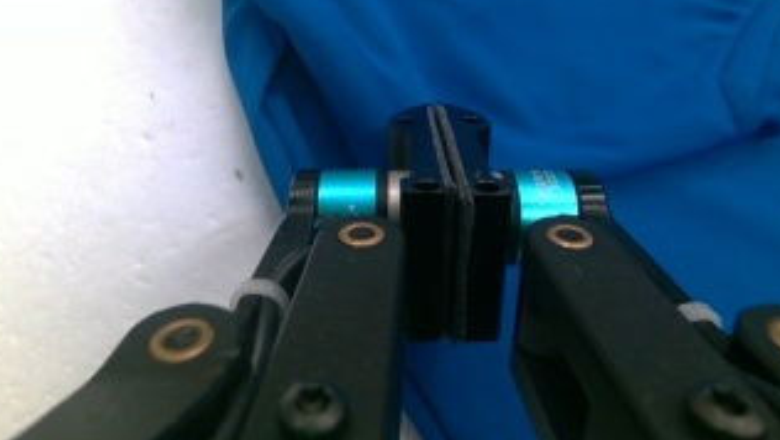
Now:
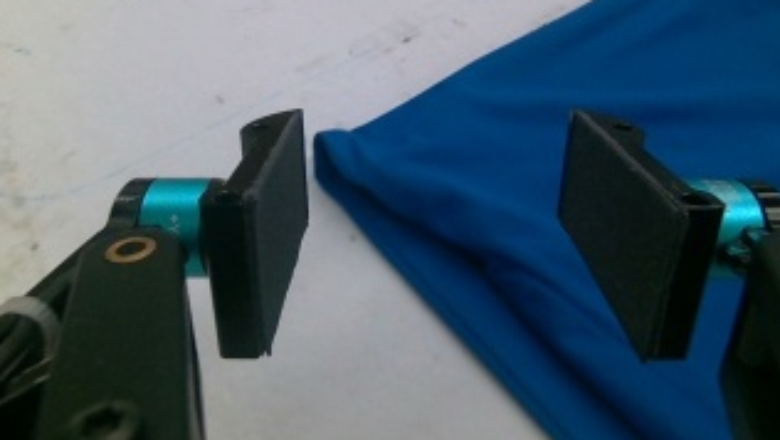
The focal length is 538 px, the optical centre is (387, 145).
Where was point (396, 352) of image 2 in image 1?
hidden
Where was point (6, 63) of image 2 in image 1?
out of view
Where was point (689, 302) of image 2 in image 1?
on the gripper
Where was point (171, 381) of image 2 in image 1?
on the gripper
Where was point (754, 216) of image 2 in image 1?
on the gripper
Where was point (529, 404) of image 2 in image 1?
out of view
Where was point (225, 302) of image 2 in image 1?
on the gripper
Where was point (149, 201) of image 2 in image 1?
on the gripper
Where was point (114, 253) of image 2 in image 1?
on the gripper
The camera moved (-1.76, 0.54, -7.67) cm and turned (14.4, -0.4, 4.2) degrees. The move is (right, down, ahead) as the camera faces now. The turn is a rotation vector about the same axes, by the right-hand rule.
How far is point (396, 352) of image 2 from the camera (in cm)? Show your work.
In image 1: hidden, so can't triangulate
Depth ≈ 16.5 cm
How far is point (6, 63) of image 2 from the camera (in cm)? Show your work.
In image 1: out of view, so can't triangulate
Depth ≈ 23.5 cm
